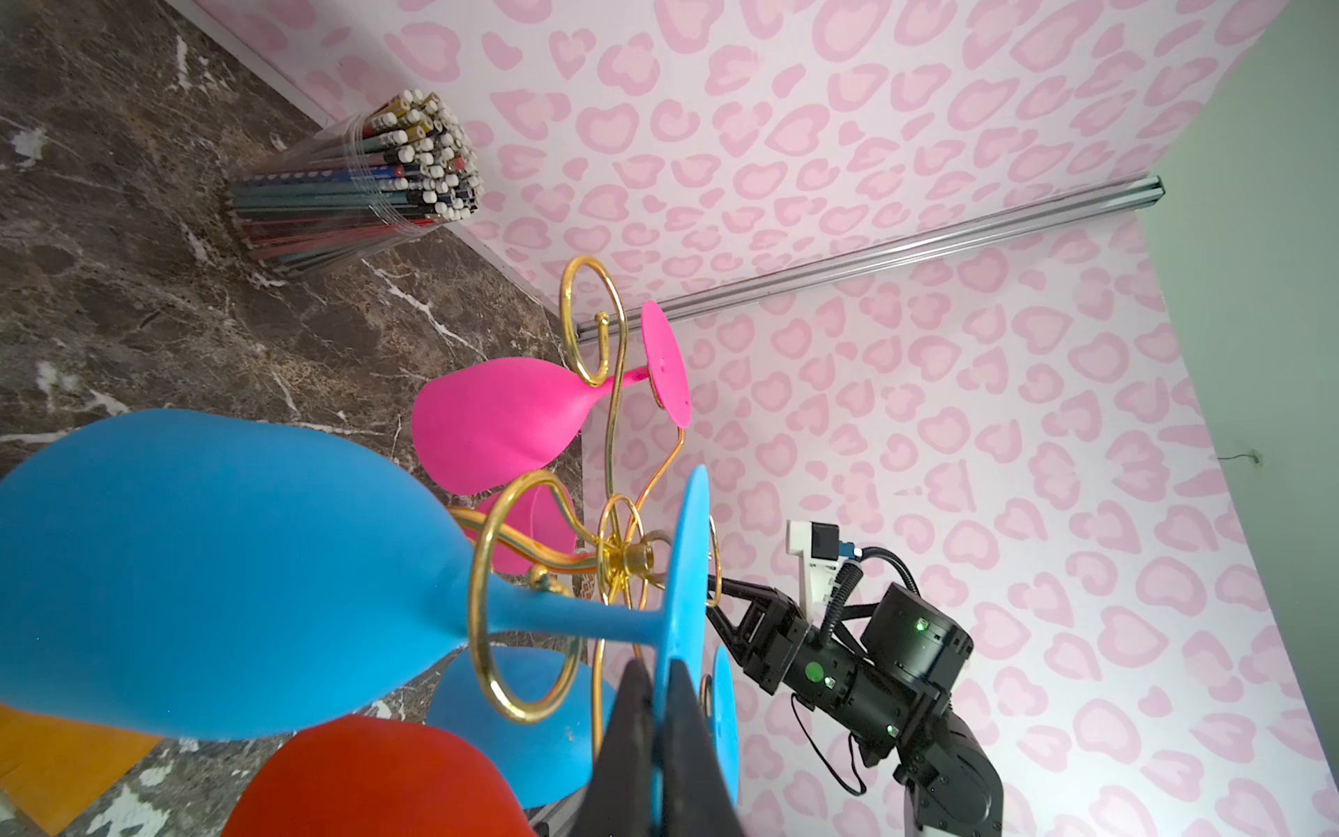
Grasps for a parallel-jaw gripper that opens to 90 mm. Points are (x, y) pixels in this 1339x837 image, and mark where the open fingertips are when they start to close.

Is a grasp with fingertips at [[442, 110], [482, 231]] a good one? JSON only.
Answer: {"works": false, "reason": "slips"}

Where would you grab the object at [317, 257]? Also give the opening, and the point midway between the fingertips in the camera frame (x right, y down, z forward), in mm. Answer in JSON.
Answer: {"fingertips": [[382, 92], [453, 228]], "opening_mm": 90, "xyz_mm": [-173, -177, 350]}

